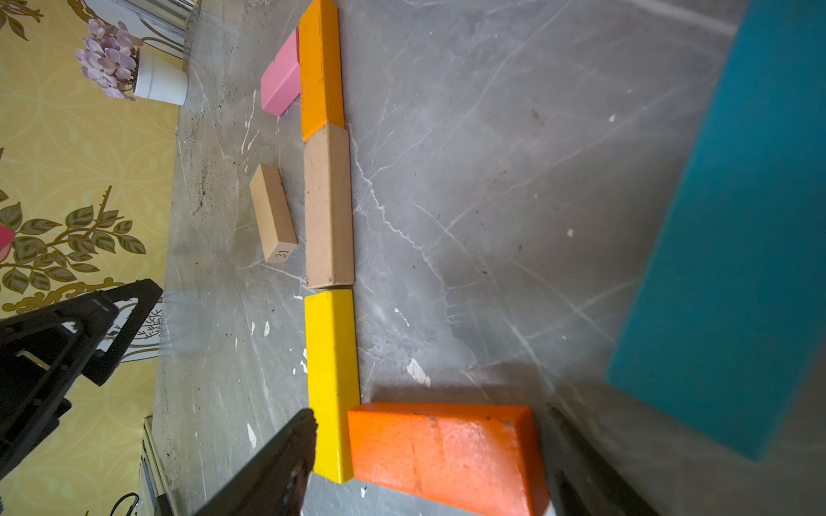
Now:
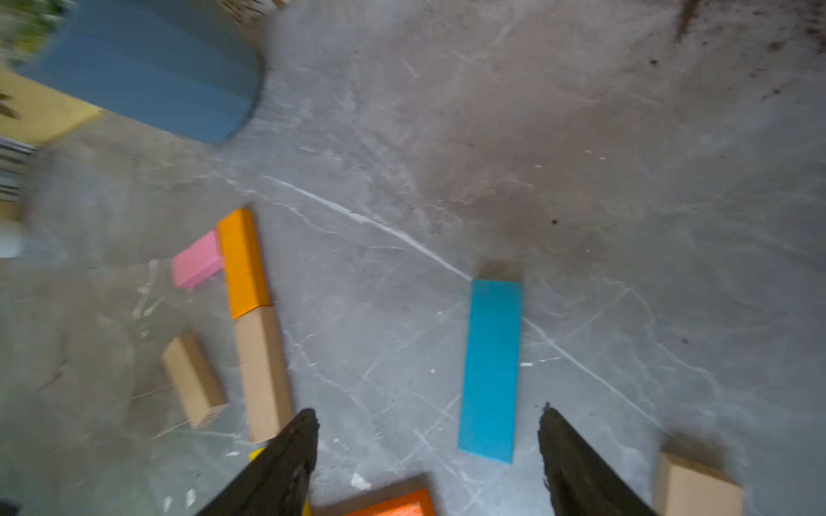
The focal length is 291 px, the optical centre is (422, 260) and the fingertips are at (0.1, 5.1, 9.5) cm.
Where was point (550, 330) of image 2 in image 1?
out of view
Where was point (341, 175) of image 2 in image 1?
out of view
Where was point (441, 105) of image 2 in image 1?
out of view
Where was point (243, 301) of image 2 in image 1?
[313, 117]
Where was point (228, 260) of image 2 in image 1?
[304, 66]
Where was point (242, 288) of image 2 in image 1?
[314, 100]
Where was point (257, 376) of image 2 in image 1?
[318, 211]
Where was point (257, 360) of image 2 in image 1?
[319, 191]
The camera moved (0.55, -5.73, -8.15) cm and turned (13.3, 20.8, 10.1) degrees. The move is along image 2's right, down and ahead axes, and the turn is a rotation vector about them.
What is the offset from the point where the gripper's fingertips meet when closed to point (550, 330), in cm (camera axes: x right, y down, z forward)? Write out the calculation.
In image 1: out of view, so can't triangulate
Depth by eye ≈ 17.0 cm
Right of the camera ≈ 7.5 cm
Down from the camera ≈ 3.8 cm
From the fingertips = (right, down, depth) − fingertips = (7.5, 3.8, 17.0) − (0.1, 5.1, 9.5) = (7.4, -1.3, 7.5) cm
Between the fingers? no
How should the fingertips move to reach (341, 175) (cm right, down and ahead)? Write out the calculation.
In image 1: out of view, so can't triangulate
Depth by eye ≈ 24.4 cm
Right of the camera ≈ -6.8 cm
Down from the camera ≈ -6.7 cm
From the fingertips = (right, down, depth) − fingertips = (-6.8, -6.7, 24.4) − (0.1, 5.1, 9.5) = (-6.9, -11.8, 14.9) cm
Between the fingers? no
